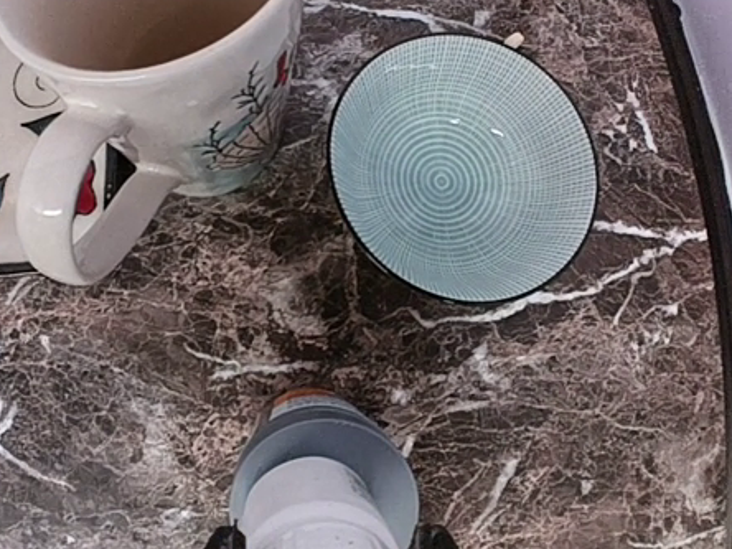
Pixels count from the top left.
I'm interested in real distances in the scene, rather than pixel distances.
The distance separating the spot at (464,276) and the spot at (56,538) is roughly 0.224 m.
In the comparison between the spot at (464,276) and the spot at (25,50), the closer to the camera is the spot at (25,50).
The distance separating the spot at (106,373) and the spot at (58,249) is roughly 0.123 m.
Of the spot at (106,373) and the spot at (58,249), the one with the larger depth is the spot at (106,373).
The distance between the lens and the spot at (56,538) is 0.222 m.
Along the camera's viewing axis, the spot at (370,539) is 0.092 m out.
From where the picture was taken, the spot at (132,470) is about 0.233 m away.
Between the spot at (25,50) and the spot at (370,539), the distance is 0.134 m.
